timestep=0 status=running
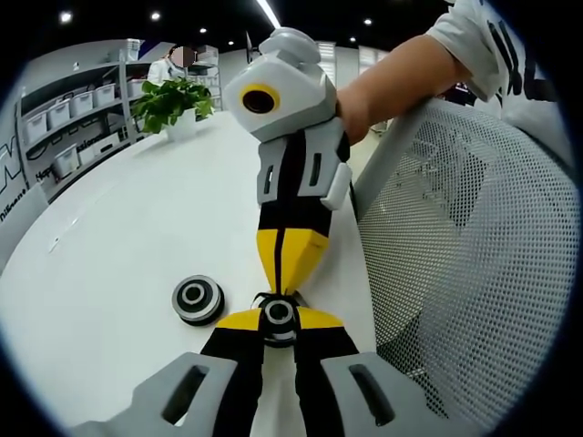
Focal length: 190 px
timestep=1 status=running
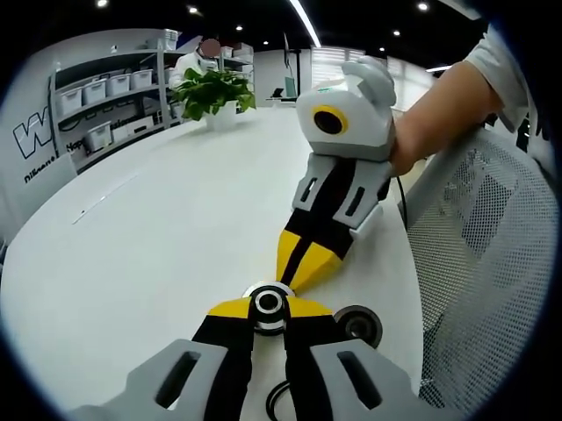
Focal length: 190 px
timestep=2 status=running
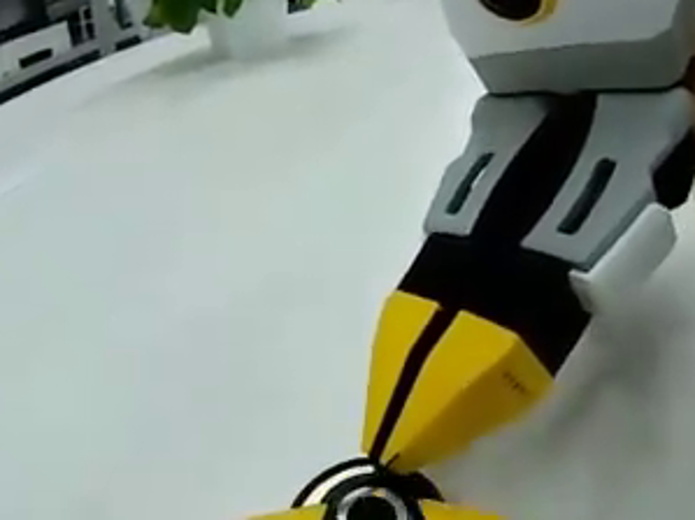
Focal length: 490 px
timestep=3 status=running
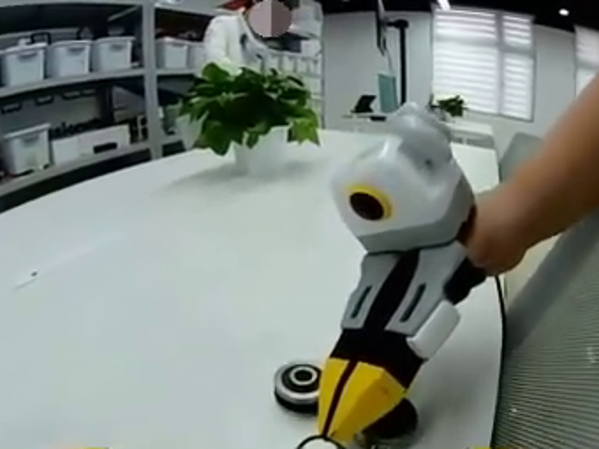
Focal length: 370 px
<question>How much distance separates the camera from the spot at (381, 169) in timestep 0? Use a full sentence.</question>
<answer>The camera's distance to the spot at (381, 169) in timestep 0 comes out to 0.249 metres.</answer>
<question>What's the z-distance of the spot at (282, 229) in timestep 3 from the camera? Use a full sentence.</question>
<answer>The spot at (282, 229) in timestep 3 is at a depth of 0.582 metres.</answer>
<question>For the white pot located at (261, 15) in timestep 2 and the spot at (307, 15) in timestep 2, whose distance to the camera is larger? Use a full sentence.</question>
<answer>Between the white pot located at (261, 15) in timestep 2 and the spot at (307, 15) in timestep 2, the more distant from the lens is the spot at (307, 15) in timestep 2.</answer>
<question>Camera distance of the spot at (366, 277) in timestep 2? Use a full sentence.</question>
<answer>The estimated depth of the spot at (366, 277) in timestep 2 from the camera is 0.240 metres.</answer>
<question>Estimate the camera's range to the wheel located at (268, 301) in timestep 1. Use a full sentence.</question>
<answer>From where the picture was taken, the wheel located at (268, 301) in timestep 1 is about 0.125 metres away.</answer>
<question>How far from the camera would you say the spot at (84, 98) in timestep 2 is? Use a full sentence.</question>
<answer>The camera's distance to the spot at (84, 98) in timestep 2 comes out to 0.692 metres.</answer>
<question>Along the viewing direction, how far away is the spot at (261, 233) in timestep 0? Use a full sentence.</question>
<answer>Measured from the camera, the spot at (261, 233) in timestep 0 is 0.143 metres away.</answer>
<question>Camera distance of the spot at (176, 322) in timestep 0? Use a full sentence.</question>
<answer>The range from the camera to the spot at (176, 322) in timestep 0 is 0.126 metres.</answer>
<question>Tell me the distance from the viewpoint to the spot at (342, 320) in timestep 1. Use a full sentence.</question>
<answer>Judging by eye, the spot at (342, 320) in timestep 1 is 0.108 metres from the camera.</answer>
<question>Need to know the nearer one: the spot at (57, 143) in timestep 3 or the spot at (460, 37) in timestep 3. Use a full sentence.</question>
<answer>Of the spot at (57, 143) in timestep 3 and the spot at (460, 37) in timestep 3, the lower depth value goes to the spot at (57, 143) in timestep 3.</answer>
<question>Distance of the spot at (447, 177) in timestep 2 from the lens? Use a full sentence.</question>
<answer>The range from the camera to the spot at (447, 177) in timestep 2 is 0.165 metres.</answer>
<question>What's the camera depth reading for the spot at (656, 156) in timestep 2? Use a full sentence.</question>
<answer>The depth of the spot at (656, 156) in timestep 2 is 0.107 metres.</answer>
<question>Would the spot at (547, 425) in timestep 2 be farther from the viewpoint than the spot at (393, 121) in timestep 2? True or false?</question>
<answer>False.</answer>
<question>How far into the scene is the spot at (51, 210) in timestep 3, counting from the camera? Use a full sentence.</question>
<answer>In camera coordinates, the spot at (51, 210) in timestep 3 has a depth of 0.801 metres.</answer>
